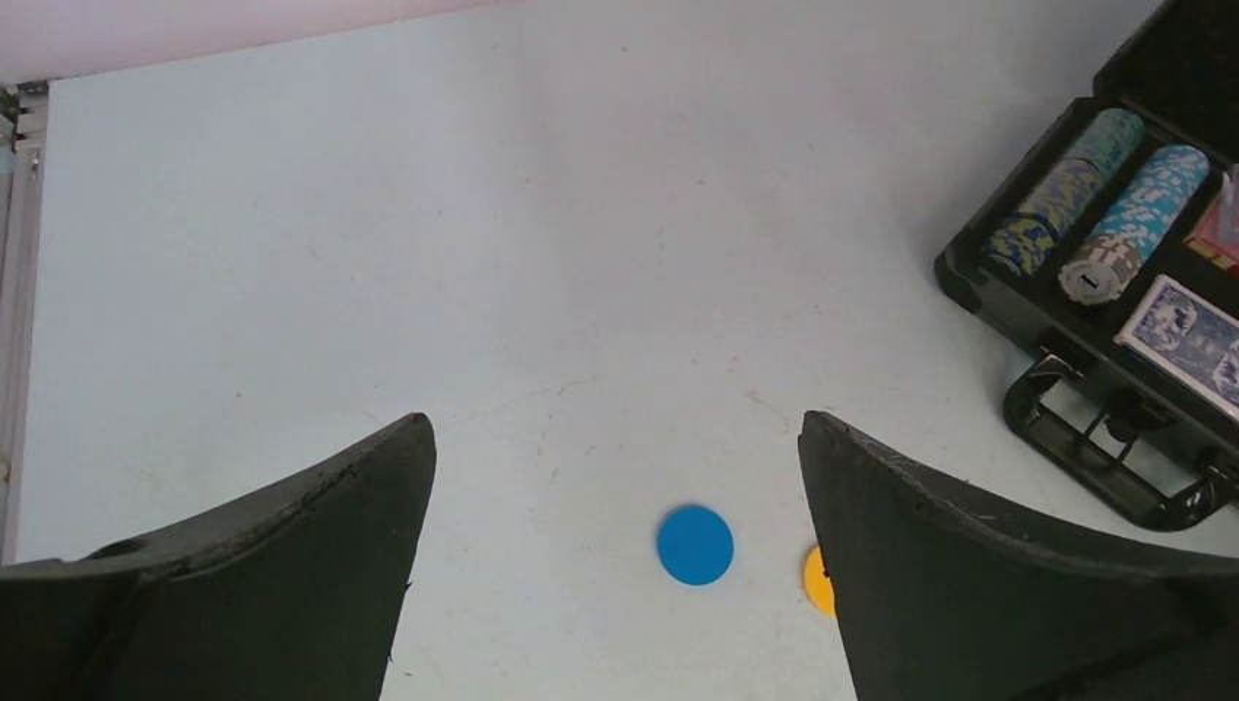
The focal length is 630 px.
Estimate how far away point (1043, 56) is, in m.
0.587
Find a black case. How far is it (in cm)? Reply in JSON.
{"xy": [1168, 76], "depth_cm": 48.3}
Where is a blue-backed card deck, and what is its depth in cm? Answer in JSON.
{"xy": [1181, 332], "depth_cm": 41.8}
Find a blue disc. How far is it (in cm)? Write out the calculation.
Pixel: (694, 533)
Edges: (696, 506), (696, 584)
Size in pixels = 584 − 506 = 78 px
Physical size ≈ 5.0 cm
Depth = focal length × physical size ÷ size in pixels = 630 × 5.0 ÷ 78 = 40.4 cm
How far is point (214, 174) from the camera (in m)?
0.513
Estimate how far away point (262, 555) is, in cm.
7.7
